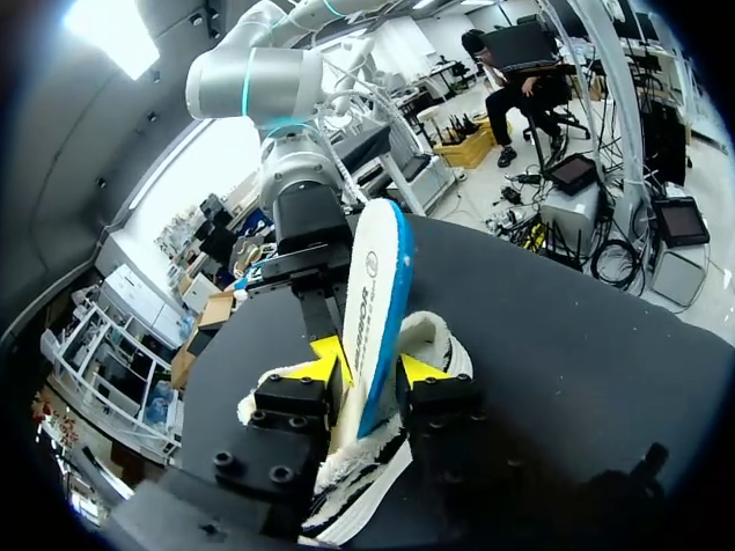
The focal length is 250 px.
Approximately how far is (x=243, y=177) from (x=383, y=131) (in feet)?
11.385

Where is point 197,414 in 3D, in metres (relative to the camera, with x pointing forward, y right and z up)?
(0.365, -0.365, -0.303)

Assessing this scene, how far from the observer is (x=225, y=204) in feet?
11.707

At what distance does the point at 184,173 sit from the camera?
3158mm

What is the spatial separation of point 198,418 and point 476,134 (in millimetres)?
2435

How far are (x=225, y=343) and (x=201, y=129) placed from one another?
446.8cm

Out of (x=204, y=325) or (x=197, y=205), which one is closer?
(x=204, y=325)

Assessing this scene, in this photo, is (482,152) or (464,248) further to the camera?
(482,152)

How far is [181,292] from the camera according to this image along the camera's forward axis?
3155 mm

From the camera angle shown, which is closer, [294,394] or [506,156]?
[294,394]

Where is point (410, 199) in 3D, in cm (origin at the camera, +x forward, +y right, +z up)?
(148.7, 27.2, 48.2)

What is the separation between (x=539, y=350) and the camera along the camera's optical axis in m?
0.144

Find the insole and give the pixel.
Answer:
(374,276)

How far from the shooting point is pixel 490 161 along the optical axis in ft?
5.730

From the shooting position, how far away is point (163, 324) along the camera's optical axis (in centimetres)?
282.1

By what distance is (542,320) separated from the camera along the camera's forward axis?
0.156m

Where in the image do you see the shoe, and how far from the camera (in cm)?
[443, 337], 15.4 cm

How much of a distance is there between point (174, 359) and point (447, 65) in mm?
7198

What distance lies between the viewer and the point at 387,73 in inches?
46.80
